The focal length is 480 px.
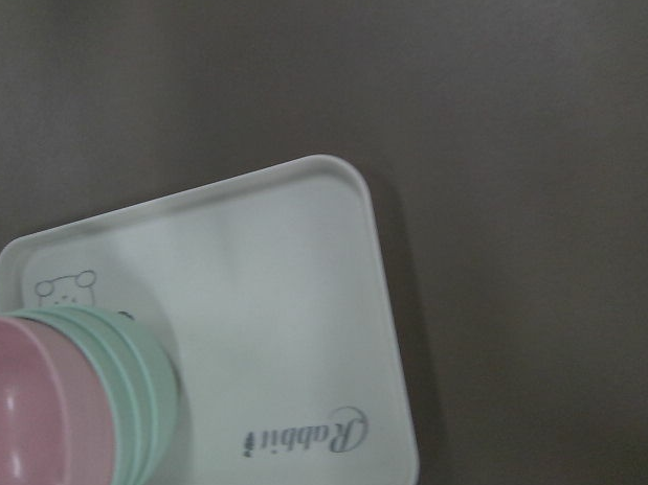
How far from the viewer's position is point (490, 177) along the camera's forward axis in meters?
0.279

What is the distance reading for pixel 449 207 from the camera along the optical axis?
0.286 m

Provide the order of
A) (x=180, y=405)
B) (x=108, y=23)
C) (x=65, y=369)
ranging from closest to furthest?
1. (x=65, y=369)
2. (x=180, y=405)
3. (x=108, y=23)

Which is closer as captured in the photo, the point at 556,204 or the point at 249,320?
the point at 556,204

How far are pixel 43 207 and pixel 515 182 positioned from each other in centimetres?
34.9

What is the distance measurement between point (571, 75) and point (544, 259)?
10.3cm

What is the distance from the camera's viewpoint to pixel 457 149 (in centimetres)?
28.5

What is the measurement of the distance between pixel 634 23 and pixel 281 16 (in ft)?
0.682

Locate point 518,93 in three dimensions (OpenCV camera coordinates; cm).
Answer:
(11.1, -8.5, 27.5)

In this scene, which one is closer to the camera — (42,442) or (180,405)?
(42,442)

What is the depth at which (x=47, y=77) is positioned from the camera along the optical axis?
1.255 ft

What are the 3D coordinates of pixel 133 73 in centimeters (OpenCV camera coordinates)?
(-14.1, -12.5, 35.6)

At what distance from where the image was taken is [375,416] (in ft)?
0.973

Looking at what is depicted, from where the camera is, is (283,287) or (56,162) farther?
(56,162)

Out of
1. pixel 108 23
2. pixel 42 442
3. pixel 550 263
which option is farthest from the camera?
pixel 108 23

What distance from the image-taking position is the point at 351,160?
0.304m

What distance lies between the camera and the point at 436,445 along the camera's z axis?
0.286 metres

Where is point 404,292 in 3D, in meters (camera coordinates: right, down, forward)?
(0.049, 0.030, 0.293)

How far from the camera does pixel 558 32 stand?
10.59 inches

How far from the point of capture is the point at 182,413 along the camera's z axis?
33.7 centimetres

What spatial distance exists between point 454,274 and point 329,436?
0.129 metres

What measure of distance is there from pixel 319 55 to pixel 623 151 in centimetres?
18.6

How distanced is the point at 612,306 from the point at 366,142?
166 millimetres
